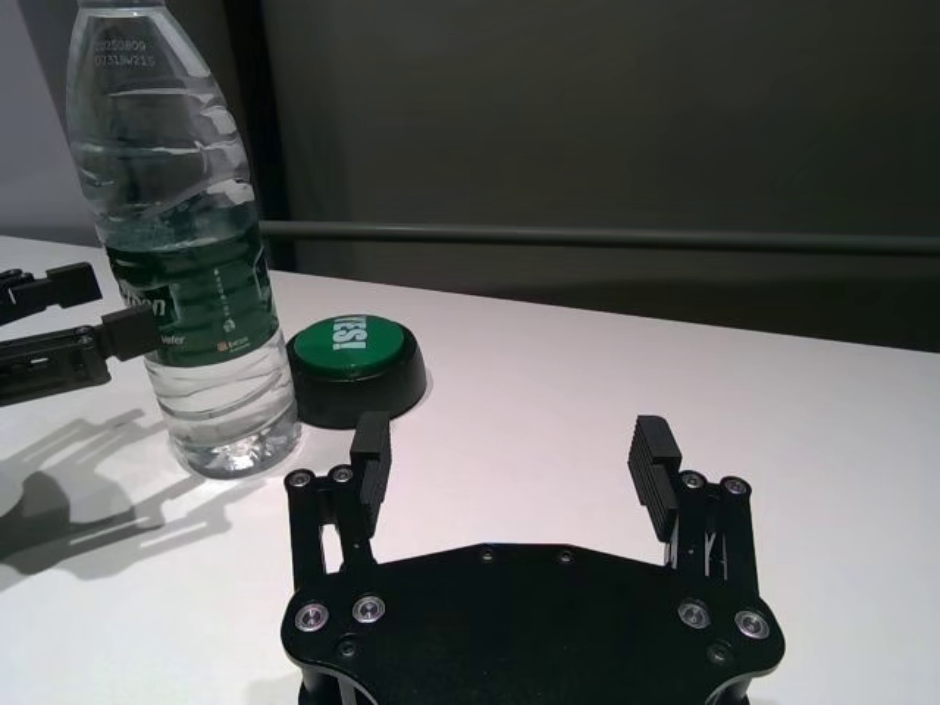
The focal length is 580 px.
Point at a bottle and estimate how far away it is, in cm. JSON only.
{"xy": [157, 153], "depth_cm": 21.0}
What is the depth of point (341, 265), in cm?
101.1
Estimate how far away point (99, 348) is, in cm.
21.2
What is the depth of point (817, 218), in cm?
84.3
